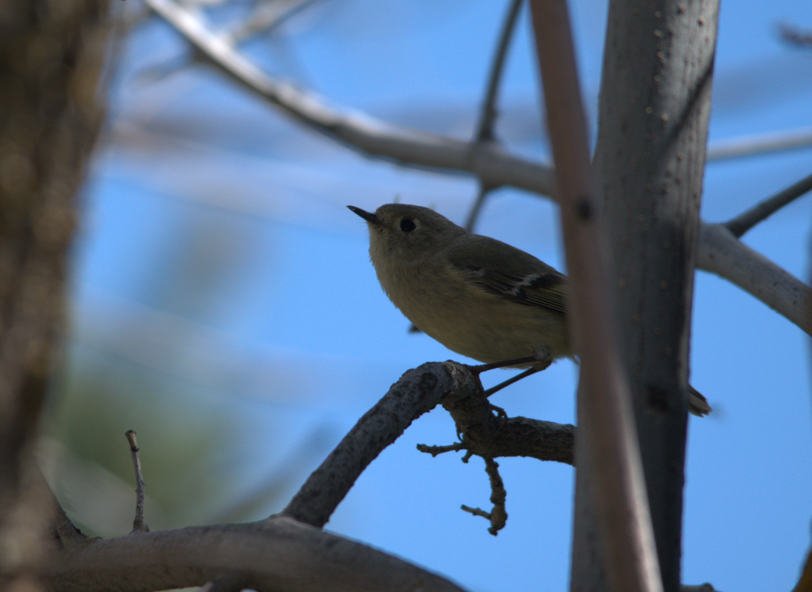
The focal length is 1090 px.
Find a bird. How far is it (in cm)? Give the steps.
Position in the image: (473, 290)
Opposite edges: (347, 206), (699, 415)
Apparent size = √((699 − 347)² + (415 − 206)²) = 409 px
Physical size ≈ 10.0 cm
Distance = focal length × physical size / apparent size = 1090 × 10.0 / 409 = 26.7 cm
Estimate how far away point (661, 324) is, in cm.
16.8
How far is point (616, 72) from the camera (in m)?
0.177
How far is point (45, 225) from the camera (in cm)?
13.4
